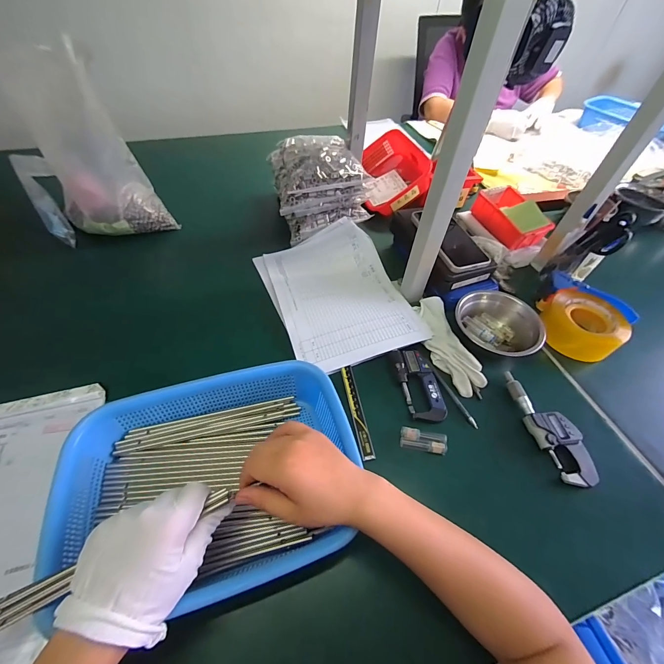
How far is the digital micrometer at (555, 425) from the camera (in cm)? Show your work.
Opposite edges: (508, 371), (589, 487)
Actual size ≈ 19.0 cm
Apparent size = sqrt((589 - 508)^2 + (487 - 371)^2) = 141 px
Focal length ≈ 320 px
Distance from the camera = focal length * actual size / apparent size = 320 * 19.0 / 141 = 43.1 cm
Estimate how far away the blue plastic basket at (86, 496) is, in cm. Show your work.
Opposite edges: (38, 544), (361, 457)
Actual size ≈ 36.0 cm
Apparent size = sqrt((361 - 38)^2 + (544 - 457)^2) = 335 px
Distance from the camera = focal length * actual size / apparent size = 320 * 36.0 / 335 = 34.4 cm
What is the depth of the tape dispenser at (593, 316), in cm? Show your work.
Opposite edges: (538, 301), (625, 343)
Actual size ≈ 16.1 cm
Apparent size = sqrt((625 - 538)^2 + (343 - 301)^2) = 97 px
Distance from the camera = focal length * actual size / apparent size = 320 * 16.1 / 97 = 53.1 cm
